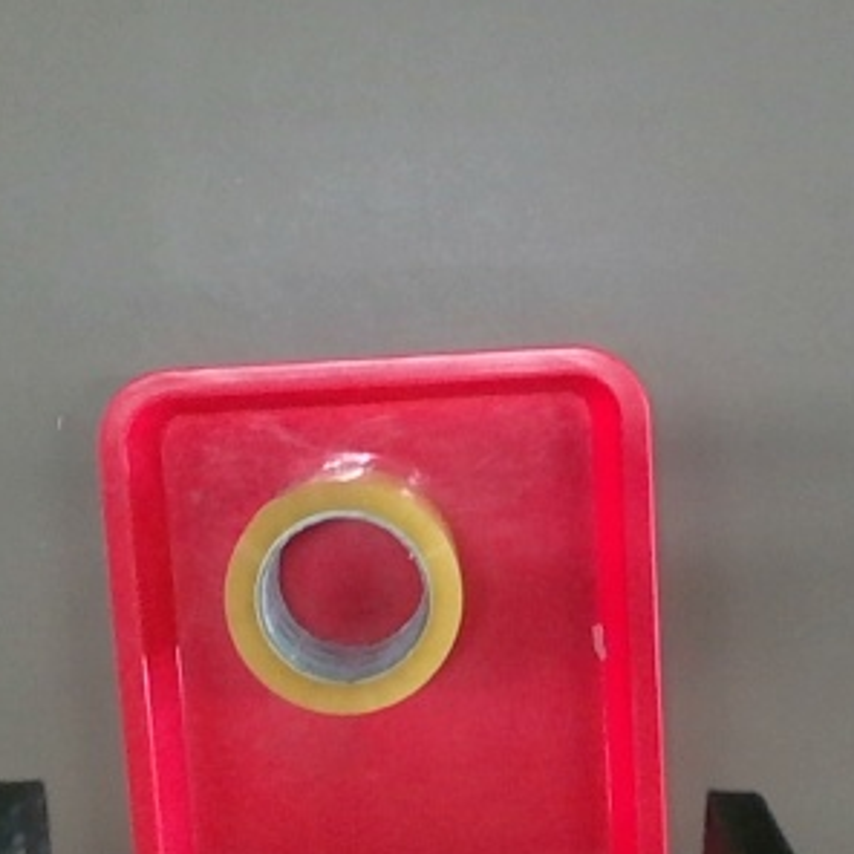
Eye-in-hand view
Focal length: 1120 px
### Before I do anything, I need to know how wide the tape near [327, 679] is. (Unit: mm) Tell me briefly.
Looks like 110 mm.

